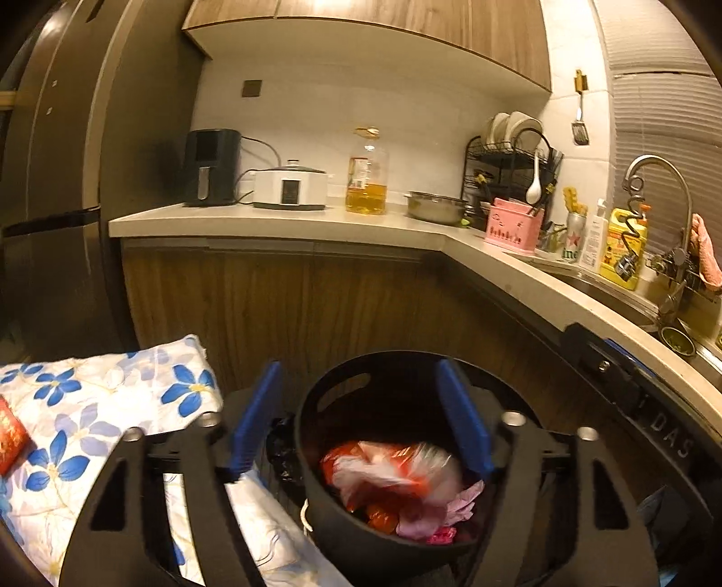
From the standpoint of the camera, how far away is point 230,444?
6.7 centimetres

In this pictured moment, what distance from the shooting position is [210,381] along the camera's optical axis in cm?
32.5

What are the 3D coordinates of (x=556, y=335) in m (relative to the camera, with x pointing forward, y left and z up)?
(0.343, -0.300, -0.060)

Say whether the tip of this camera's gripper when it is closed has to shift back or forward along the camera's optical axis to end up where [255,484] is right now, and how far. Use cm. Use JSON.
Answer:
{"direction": "forward", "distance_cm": 7.6}

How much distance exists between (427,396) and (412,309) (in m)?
0.50

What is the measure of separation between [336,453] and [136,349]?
0.85m

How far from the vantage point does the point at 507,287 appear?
43.7cm

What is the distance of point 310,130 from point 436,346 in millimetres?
992

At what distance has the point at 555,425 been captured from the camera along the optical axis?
0.31 metres

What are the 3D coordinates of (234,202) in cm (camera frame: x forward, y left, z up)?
(96.4, 48.0, 36.0)

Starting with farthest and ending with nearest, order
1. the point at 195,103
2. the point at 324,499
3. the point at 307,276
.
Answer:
1. the point at 195,103
2. the point at 307,276
3. the point at 324,499

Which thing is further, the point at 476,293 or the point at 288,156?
the point at 288,156

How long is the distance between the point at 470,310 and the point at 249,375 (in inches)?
26.31

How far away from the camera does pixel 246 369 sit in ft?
2.62

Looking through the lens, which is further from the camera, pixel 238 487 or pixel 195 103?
pixel 195 103

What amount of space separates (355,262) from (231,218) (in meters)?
0.34

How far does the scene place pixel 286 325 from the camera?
76.3 cm

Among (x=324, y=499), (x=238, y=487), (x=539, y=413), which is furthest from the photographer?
(x=539, y=413)

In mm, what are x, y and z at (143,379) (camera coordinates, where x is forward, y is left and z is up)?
(288, 299, -116)

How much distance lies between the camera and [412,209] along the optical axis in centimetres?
107.9

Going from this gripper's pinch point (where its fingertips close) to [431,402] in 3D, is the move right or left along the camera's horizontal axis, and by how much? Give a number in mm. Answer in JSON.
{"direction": "right", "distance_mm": 89}

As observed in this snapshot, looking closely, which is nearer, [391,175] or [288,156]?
[288,156]

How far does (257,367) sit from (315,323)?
0.790 ft

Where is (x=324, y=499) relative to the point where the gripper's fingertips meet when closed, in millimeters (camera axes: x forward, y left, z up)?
(6, 21, -89)

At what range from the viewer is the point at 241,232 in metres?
0.64

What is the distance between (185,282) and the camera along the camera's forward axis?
67.0 cm

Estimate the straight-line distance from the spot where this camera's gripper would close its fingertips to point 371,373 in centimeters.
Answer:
18.2
